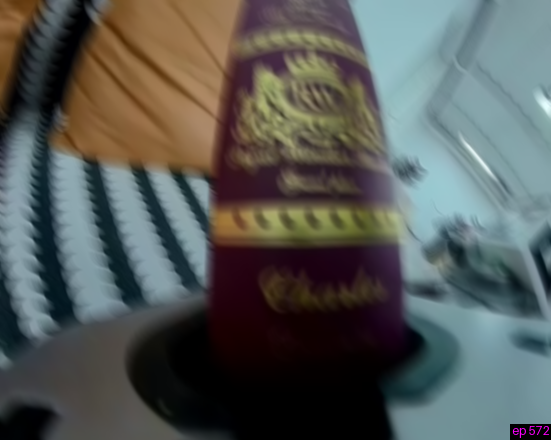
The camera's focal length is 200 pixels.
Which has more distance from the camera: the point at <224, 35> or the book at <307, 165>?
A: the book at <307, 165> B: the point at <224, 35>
B: the point at <224, 35>
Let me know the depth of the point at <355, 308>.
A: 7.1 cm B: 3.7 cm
A: 7.1 cm
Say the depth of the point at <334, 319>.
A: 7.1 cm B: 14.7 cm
A: 7.1 cm
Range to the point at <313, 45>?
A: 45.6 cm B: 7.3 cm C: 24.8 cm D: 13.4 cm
B: 7.3 cm
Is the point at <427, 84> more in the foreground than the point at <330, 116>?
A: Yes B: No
B: No
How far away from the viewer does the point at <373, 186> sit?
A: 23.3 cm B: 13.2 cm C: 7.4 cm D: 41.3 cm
C: 7.4 cm
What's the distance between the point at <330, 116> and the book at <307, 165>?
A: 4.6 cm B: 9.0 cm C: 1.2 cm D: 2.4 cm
D: 2.4 cm
